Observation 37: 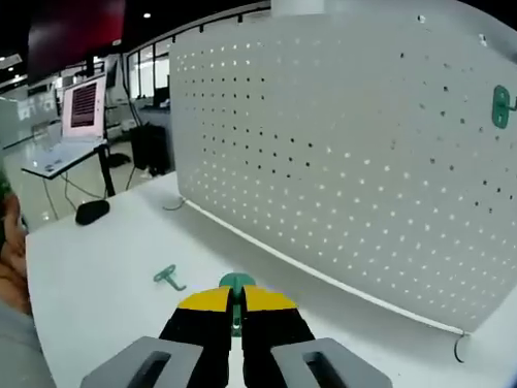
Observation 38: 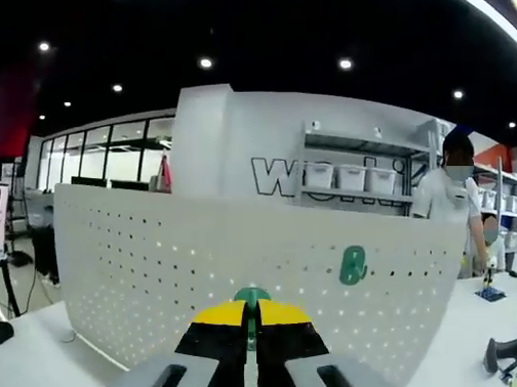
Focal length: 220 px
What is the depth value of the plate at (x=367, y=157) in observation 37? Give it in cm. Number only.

23.0

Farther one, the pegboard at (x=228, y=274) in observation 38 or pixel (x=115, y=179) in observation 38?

pixel (x=115, y=179) in observation 38

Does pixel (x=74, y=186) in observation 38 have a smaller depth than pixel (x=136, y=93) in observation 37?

Yes

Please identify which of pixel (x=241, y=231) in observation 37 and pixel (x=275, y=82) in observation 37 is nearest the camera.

pixel (x=275, y=82) in observation 37

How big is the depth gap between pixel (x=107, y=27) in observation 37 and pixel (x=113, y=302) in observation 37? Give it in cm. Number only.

9.8

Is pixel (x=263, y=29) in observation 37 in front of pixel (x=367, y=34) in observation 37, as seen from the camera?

No

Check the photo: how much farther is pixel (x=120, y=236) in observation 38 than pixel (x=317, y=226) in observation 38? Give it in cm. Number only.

4.7

